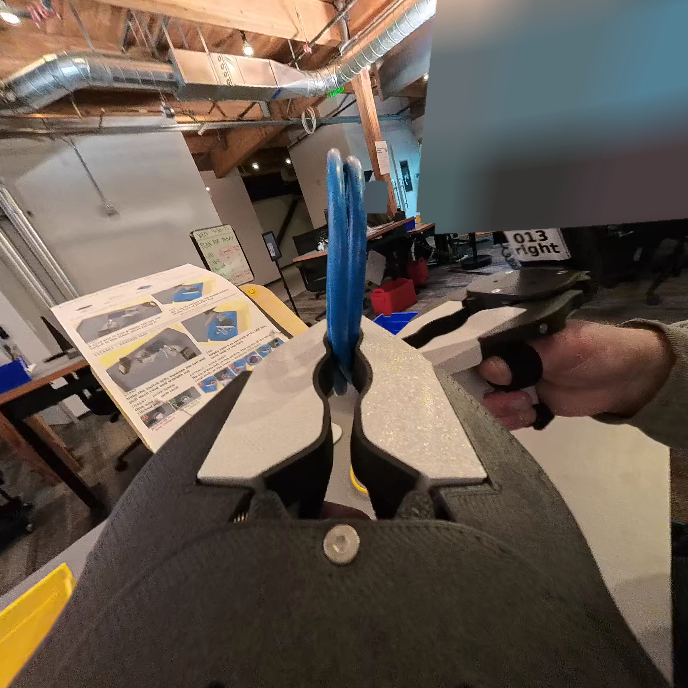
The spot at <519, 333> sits 15.9 centimeters from the camera.
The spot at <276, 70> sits 336.6 centimeters from the camera.
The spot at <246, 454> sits 6.8 centimeters from the camera.
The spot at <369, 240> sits 283.5 centimeters from the camera.
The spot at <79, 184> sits 348.1 centimeters from the camera.
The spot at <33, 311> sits 320.2 centimeters from the camera.
